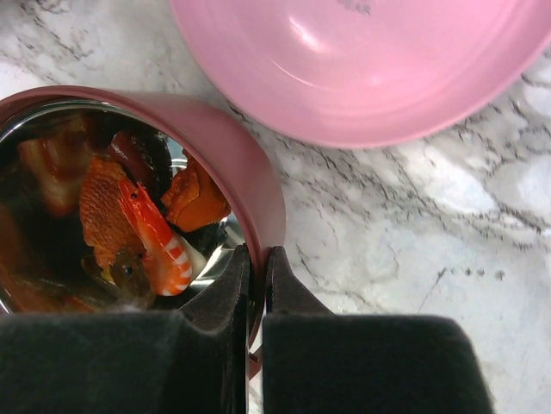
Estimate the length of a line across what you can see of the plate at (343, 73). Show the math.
Actual size ≈ 15.2 cm
Edges: (207, 74), (519, 74)
Apparent size = 519 - 207 = 312 px
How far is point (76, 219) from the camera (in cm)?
18.0
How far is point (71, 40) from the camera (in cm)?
21.1
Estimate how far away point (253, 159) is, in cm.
17.2
